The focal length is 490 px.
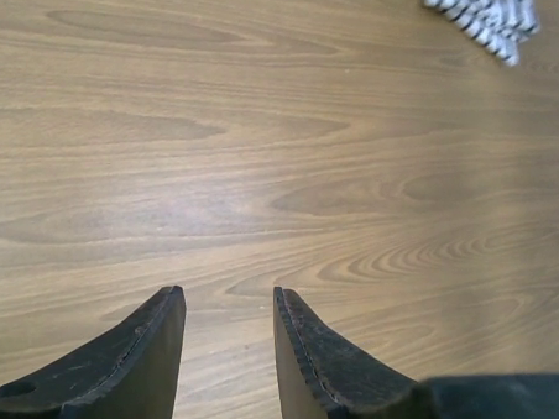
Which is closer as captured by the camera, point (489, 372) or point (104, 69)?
point (104, 69)

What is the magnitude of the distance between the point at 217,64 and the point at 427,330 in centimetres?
32.8

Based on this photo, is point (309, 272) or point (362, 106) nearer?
point (309, 272)

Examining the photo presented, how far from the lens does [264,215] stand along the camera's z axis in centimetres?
40.7

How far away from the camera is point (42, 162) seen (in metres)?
0.319

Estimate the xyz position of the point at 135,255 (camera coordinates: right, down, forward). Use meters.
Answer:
(-0.105, 0.033, 0.344)

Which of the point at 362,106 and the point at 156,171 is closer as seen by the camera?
the point at 156,171

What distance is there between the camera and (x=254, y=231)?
1.312ft

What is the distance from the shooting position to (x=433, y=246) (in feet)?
1.686

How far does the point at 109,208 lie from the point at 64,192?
0.032 m

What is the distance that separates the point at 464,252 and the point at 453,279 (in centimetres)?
3.6

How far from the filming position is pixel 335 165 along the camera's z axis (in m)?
0.457

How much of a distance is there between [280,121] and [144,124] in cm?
12.3

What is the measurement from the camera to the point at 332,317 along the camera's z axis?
1.415 ft

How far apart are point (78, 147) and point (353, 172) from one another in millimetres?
249

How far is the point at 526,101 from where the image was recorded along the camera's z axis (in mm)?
641

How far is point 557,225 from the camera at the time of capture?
2.118 ft

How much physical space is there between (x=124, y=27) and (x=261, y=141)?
0.138 m

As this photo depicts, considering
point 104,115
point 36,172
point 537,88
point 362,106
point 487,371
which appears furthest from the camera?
point 537,88

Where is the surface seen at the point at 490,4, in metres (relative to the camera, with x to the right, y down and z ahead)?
(0.238, -0.232, 0.579)

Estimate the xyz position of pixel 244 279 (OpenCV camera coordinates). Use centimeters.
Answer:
(-2.9, 5.7, 38.9)

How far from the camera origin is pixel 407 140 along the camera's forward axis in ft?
1.685

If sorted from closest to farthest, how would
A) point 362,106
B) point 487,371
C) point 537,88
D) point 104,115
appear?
point 104,115, point 362,106, point 487,371, point 537,88
